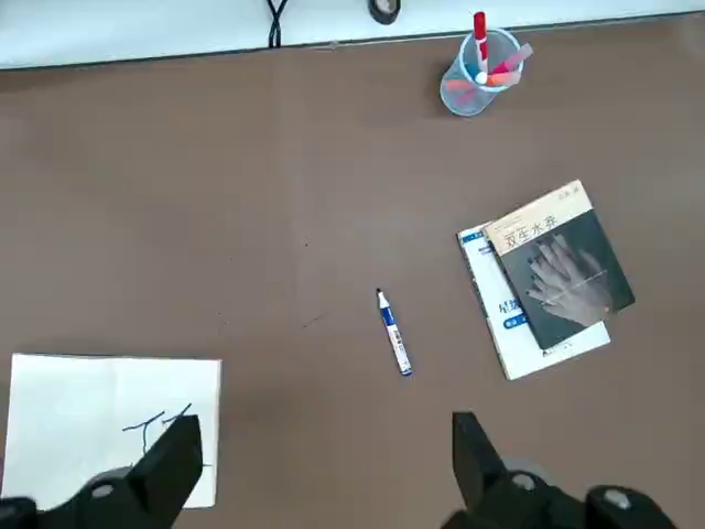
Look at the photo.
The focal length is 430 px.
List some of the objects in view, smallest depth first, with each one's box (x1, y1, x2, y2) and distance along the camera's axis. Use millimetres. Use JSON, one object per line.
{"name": "red marker", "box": [474, 11, 488, 82], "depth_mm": 544}
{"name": "orange marker", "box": [487, 72, 521, 87], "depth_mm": 564}
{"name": "pink marker", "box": [490, 43, 533, 75], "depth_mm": 574}
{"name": "clear blue plastic cup", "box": [440, 29, 520, 117], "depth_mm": 584}
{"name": "open white notebook", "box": [2, 354, 220, 510], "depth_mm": 601}
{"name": "blue white marker", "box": [377, 289, 412, 376], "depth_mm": 635}
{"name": "dark green book", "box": [485, 181, 634, 349], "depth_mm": 637}
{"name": "white blue book", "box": [458, 225, 610, 380], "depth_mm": 646}

